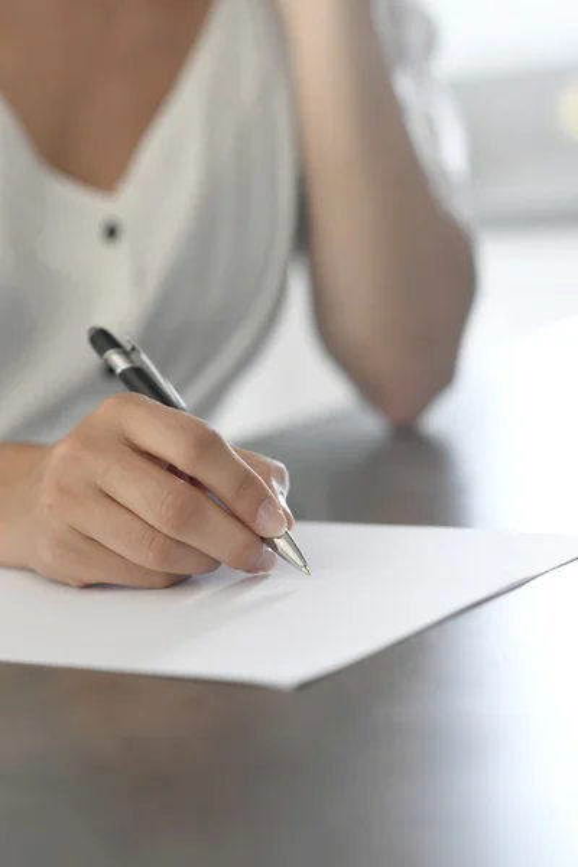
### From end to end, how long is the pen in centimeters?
12.7 centimetres.

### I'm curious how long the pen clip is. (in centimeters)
3.8 centimetres.

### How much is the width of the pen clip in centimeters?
0.4 centimetres.

